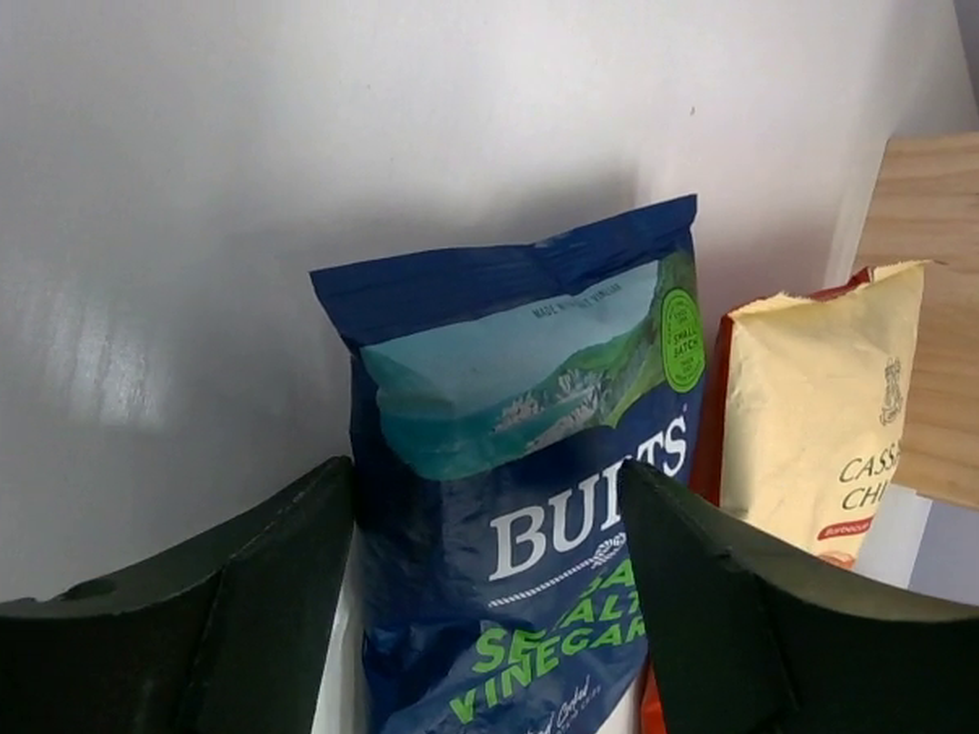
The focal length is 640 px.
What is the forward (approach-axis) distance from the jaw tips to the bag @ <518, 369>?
0.009m.

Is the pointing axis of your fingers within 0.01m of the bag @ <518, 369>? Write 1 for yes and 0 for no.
0

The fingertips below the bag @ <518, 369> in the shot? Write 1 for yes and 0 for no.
1.

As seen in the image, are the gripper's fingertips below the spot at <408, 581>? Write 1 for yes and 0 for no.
0.

